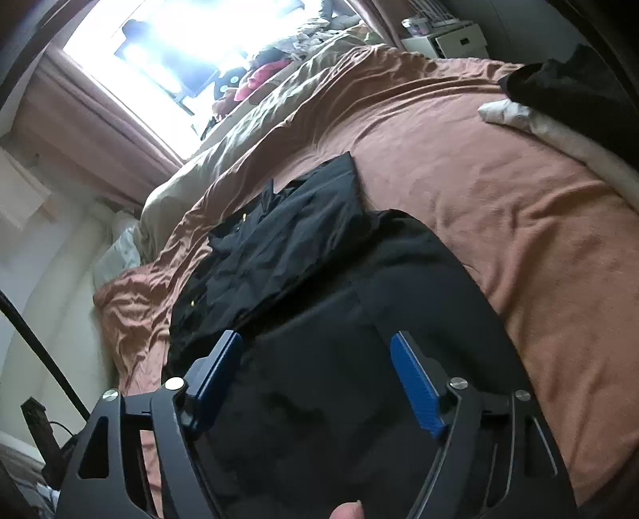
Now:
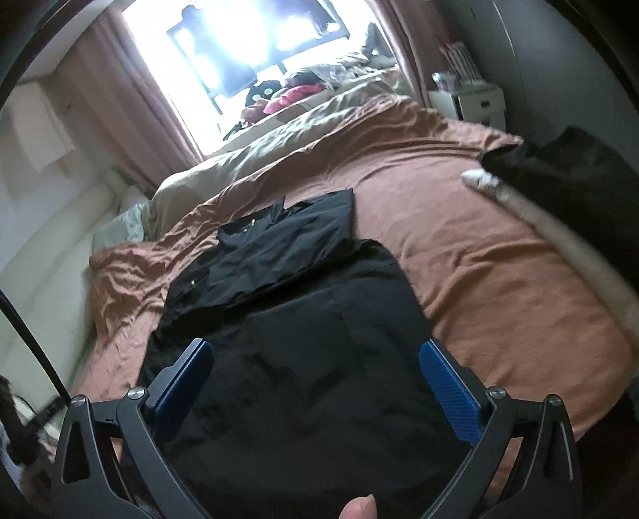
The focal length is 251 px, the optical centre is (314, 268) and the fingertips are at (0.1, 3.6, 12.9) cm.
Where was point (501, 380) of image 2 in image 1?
[594, 382]
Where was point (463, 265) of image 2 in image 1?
[522, 226]
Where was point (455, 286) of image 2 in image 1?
[522, 258]
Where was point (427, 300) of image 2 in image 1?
[490, 284]
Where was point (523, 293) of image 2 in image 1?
[600, 256]
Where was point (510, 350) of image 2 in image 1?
[599, 340]
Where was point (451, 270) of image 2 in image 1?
[510, 235]
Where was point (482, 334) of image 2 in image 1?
[566, 324]
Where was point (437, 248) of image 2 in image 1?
[480, 207]
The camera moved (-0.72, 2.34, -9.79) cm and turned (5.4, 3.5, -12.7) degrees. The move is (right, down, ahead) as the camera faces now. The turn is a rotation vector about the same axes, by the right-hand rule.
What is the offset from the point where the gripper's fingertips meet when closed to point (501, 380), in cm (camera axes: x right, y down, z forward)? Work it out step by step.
Same point in image 1: (594, 382)
Lens distortion: too large to triangulate
Estimated depth ≈ 17.3 cm
Right of the camera ≈ 17.9 cm
Down from the camera ≈ 10.7 cm
Offset = (right, down, depth) - fingertips = (17.9, 10.7, 17.3) - (0.1, 3.6, 12.9) = (17.8, 7.1, 4.4) cm
Between the fingers? no
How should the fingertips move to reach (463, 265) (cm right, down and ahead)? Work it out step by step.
Same point in image 1: (522, 226)
Lens distortion: too large to triangulate
Estimated depth ≈ 28.0 cm
Right of the camera ≈ 19.0 cm
Down from the camera ≈ -0.4 cm
Offset = (right, down, depth) - fingertips = (19.0, -0.4, 28.0) - (0.1, 3.6, 12.9) = (18.9, -4.0, 15.1) cm
Between the fingers? no
